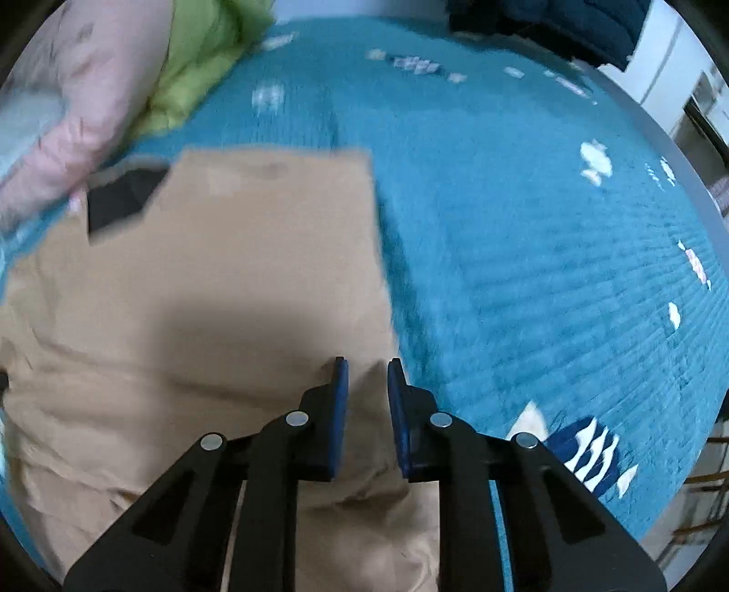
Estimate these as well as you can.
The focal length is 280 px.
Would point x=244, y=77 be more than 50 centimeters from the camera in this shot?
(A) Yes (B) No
(B)
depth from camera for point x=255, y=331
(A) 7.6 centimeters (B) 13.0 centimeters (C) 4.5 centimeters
(B)
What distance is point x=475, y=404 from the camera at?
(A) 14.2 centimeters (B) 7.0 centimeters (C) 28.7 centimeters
(A)
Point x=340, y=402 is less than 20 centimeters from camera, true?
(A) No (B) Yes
(B)
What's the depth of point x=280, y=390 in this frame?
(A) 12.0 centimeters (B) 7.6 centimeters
(A)
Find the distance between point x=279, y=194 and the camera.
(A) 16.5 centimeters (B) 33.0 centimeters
(A)
